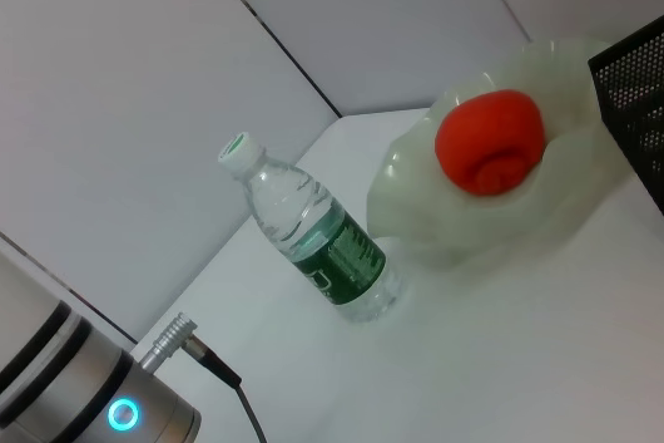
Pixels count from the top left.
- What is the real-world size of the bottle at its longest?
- Somewhere around 7.2 inches.
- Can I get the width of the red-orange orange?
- I'd estimate 3.3 inches.
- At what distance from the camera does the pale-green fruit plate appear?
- Approximately 21.4 inches.
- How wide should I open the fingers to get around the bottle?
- Maybe 2.3 inches.
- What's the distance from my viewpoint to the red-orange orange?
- The camera is 23.3 inches from the red-orange orange.
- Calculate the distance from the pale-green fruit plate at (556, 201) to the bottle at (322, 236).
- Close to 6.7 inches.
